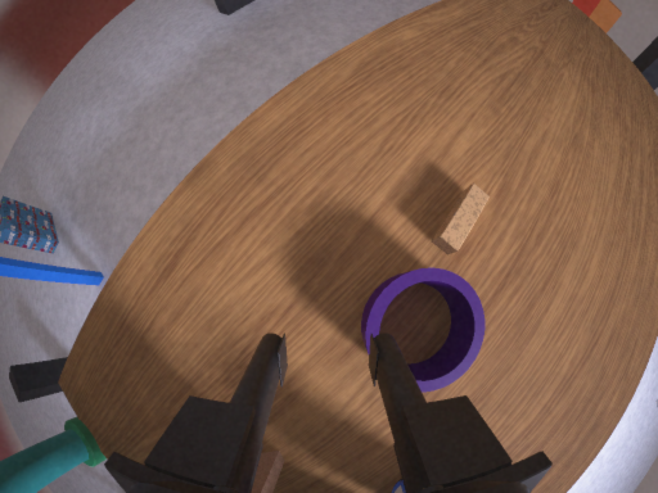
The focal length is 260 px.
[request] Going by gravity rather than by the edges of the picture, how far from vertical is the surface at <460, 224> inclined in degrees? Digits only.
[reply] 90
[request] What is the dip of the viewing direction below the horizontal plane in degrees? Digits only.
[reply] 80
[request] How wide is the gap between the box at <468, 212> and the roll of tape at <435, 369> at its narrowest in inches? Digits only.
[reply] 1.0
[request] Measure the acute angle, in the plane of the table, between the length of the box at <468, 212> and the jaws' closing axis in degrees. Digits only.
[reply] 51
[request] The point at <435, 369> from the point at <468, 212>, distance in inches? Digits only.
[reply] 5.4
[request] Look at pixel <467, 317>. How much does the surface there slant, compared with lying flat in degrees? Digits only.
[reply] 89
